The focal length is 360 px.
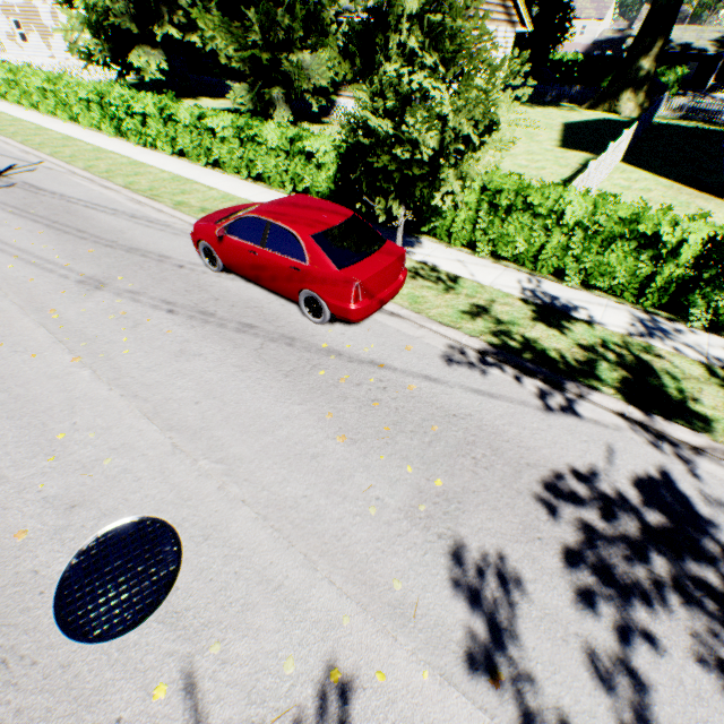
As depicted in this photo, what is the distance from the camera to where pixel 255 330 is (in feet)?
21.7

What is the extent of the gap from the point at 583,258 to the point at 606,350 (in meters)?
2.30

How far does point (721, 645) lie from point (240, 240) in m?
8.41

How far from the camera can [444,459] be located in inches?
189

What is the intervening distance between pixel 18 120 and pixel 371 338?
2341 cm

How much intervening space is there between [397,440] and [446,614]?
204 cm

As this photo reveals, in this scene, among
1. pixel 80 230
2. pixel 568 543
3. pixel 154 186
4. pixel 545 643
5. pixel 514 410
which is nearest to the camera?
pixel 545 643

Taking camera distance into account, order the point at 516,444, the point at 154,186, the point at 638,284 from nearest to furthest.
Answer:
1. the point at 516,444
2. the point at 638,284
3. the point at 154,186

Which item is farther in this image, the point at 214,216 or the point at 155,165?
the point at 155,165

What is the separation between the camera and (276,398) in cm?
545

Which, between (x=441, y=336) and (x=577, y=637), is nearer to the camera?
(x=577, y=637)

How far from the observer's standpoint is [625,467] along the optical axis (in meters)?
4.83

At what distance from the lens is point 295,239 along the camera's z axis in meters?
6.25

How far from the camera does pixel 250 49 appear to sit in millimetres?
18109

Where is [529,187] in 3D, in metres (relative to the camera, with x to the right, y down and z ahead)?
(3.79, -3.94, 8.16)

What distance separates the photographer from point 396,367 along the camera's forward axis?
239 inches

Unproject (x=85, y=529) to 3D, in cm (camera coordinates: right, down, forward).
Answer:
(-302, 184, 396)

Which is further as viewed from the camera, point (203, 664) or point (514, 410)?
point (514, 410)

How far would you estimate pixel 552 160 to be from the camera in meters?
16.7

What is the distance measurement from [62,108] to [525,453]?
2558 cm

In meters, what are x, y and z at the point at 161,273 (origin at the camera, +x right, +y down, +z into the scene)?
(-4.43, -1.96, 7.98)

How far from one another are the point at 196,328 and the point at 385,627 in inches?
217

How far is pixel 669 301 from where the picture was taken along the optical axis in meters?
7.97
